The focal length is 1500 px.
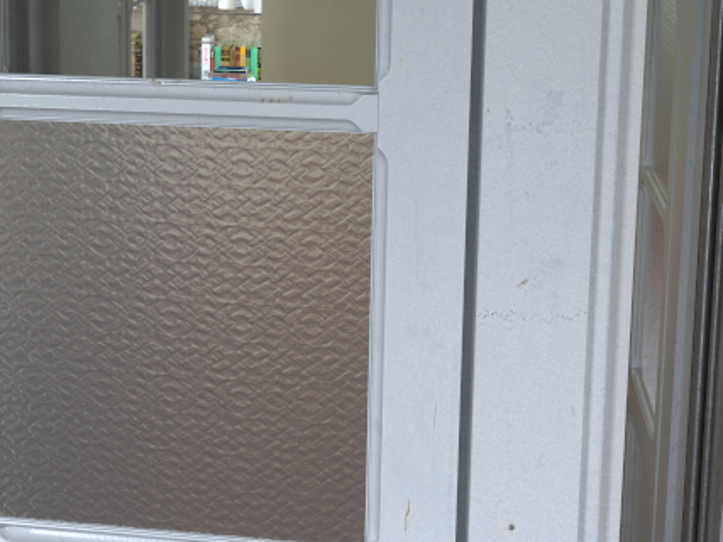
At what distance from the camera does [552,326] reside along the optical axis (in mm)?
1329

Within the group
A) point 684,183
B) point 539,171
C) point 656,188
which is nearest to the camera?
point 539,171

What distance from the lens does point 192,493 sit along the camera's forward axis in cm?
143

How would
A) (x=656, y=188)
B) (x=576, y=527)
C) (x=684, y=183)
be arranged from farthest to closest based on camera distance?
1. (x=656, y=188)
2. (x=684, y=183)
3. (x=576, y=527)

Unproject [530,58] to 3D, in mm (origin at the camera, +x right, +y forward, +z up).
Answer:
(141, 1260, 177)

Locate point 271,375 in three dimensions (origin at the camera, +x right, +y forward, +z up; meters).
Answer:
(-0.08, 1.39, -0.09)

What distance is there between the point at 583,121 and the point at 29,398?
57cm

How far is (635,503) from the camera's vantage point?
10.9 ft

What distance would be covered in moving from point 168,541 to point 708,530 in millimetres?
1246

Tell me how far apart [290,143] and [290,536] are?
37cm

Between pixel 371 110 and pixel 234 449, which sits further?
pixel 234 449

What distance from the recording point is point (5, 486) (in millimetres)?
1443

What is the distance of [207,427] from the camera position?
4.62 ft

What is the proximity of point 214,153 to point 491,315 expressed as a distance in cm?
28

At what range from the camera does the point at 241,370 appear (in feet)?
4.56

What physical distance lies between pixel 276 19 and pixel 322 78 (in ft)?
0.21

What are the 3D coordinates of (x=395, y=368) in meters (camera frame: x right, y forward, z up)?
(0.03, 1.36, -0.08)

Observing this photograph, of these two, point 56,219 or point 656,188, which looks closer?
point 56,219

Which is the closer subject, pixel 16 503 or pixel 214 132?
pixel 214 132

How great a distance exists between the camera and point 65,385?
1407 millimetres

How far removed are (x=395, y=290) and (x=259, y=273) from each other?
0.12 m

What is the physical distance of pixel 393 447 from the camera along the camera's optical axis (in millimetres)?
1386

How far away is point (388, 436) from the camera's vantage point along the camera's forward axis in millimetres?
1382
